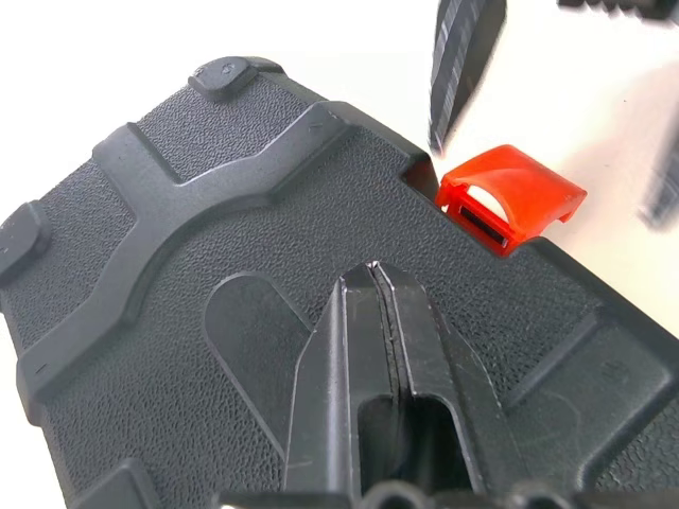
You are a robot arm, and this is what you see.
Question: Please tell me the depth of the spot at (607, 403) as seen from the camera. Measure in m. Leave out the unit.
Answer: 0.089

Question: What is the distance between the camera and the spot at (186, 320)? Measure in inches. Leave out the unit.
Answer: 4.8

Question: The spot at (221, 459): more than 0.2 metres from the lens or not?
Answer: No

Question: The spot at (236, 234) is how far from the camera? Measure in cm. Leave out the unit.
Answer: 12.9

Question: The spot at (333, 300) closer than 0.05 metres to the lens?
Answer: No

